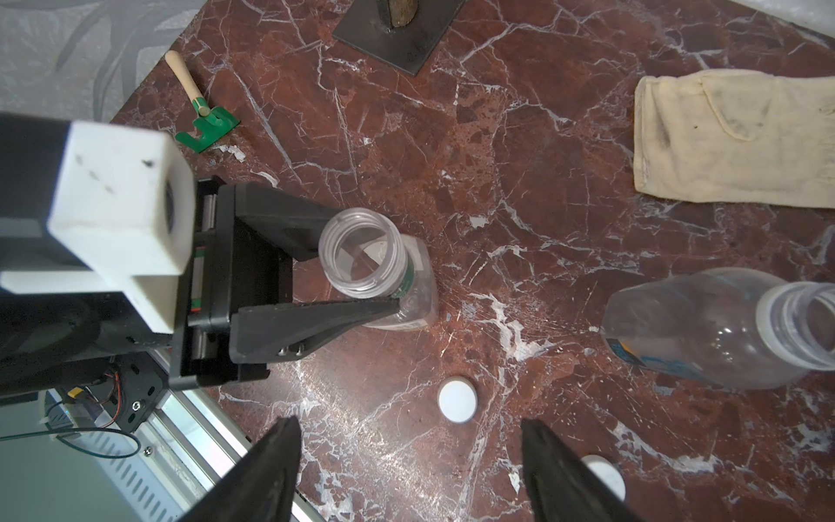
* **true width of the white cap near (456, 394):** 0.039 metres.
